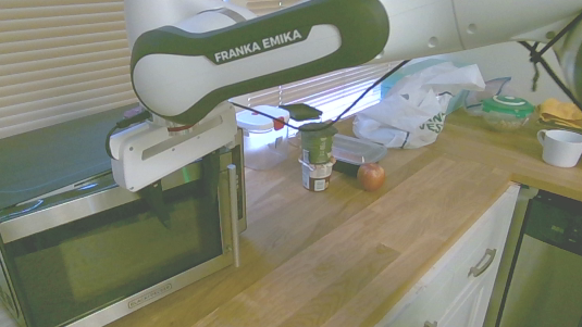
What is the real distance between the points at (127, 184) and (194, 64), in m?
0.230
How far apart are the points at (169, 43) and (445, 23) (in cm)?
23.8
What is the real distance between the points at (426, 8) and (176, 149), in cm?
37.4
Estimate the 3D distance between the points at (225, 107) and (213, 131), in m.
0.042
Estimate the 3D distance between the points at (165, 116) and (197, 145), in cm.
19.4
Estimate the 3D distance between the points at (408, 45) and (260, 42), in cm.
12.3
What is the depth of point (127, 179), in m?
0.554
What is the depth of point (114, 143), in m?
0.538
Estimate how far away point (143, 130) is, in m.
0.555
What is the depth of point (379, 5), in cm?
33.9
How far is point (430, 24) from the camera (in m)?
0.348
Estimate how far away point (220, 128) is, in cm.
64.8
